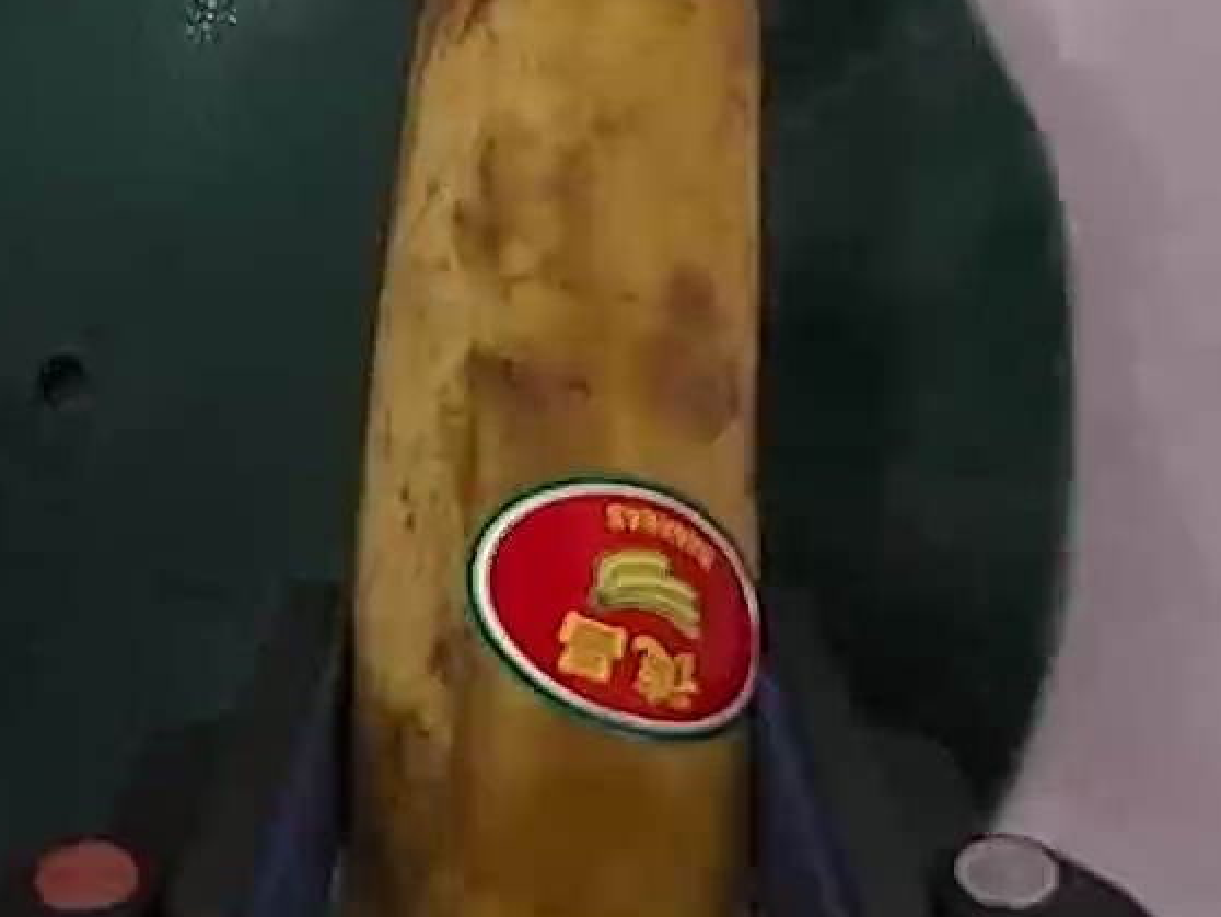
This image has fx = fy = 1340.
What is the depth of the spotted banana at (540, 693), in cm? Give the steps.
Physical size ≈ 3.0 cm
Opposite edges: (356, 689), (748, 698)
Size in pixels = sqrt((748 - 356)^2 + (698 - 689)^2) = 392 px
Distance = focal length * physical size / size in pixels = 1340 * 3.0 / 392 = 10.3 cm
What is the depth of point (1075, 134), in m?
0.156
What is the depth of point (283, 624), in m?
0.110
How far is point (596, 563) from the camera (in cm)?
9.6
